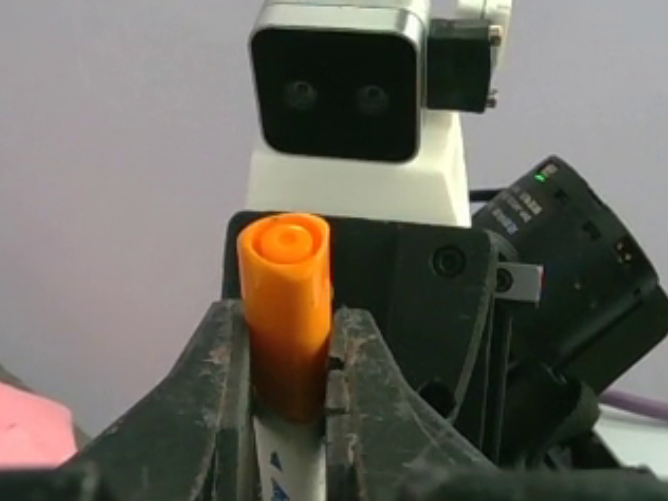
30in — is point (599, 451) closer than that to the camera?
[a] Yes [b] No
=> a
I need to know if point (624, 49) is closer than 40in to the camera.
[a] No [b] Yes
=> b
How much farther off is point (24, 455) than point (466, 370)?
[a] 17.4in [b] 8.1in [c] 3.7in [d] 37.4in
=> a
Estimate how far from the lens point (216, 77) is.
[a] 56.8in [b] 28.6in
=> b
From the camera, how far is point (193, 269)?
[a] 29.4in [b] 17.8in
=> a
